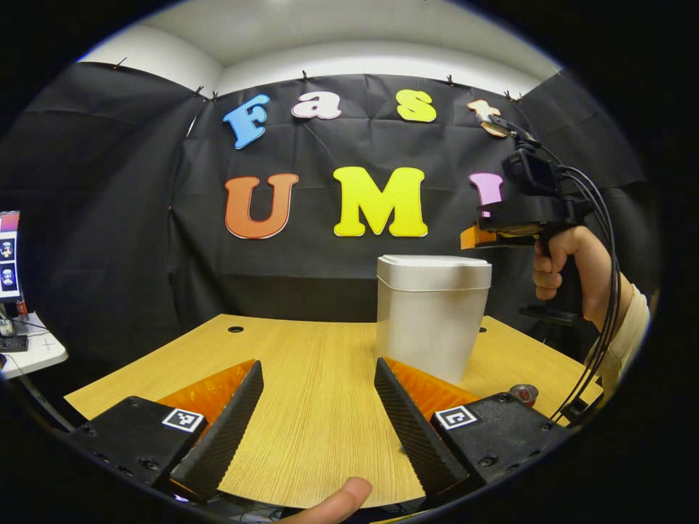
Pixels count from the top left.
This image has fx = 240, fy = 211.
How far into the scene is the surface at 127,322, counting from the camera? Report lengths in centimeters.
52 cm
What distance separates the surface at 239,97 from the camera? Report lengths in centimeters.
82 cm
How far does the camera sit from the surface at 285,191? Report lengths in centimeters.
85 cm
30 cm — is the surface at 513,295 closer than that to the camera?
no
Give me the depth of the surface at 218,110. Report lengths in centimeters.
81 cm
